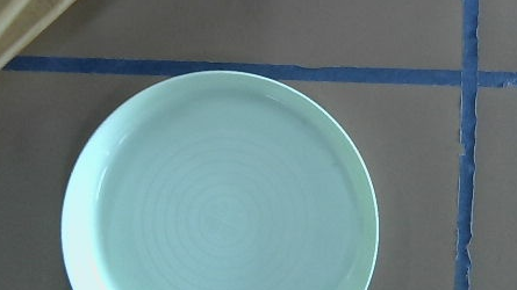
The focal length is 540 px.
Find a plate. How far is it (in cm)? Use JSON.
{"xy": [220, 220], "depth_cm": 33.2}
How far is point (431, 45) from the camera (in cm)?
33.2
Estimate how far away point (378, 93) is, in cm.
33.4
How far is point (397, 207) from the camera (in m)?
0.333
